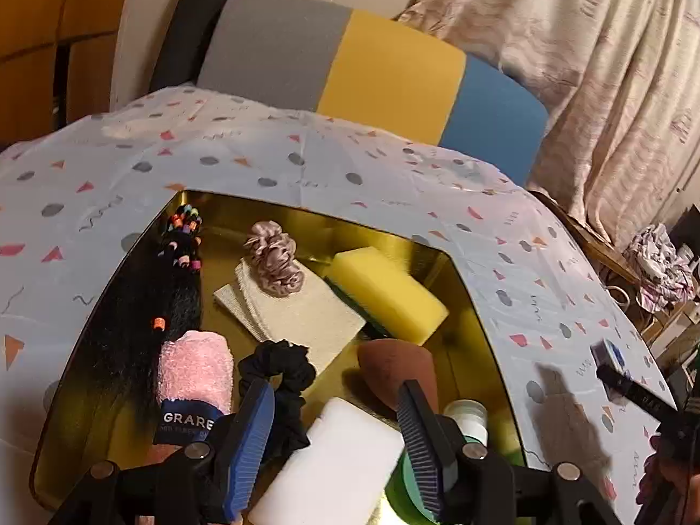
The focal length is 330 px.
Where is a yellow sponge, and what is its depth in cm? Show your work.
Position in the image: (364, 276)
Edges: (337, 253), (433, 332)
Size in pixels = √((433 − 337)² + (332 − 253)²) = 124 px
Actual size ≈ 10.3 cm
Depth = focal length × actual size ÷ size in pixels = 330 × 10.3 ÷ 124 = 27.4 cm
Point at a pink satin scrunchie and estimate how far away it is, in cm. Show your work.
Position in the image: (271, 247)
Edges: (251, 265), (294, 252)
Size in pixels = √((294 − 251)² + (265 − 252)²) = 45 px
Actual size ≈ 3.5 cm
Depth = focal length × actual size ÷ size in pixels = 330 × 3.5 ÷ 45 = 25.7 cm
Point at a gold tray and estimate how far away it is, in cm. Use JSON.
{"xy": [89, 427], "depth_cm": 14.9}
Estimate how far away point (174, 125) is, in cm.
49.6
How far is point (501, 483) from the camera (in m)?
0.061
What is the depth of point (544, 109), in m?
0.889
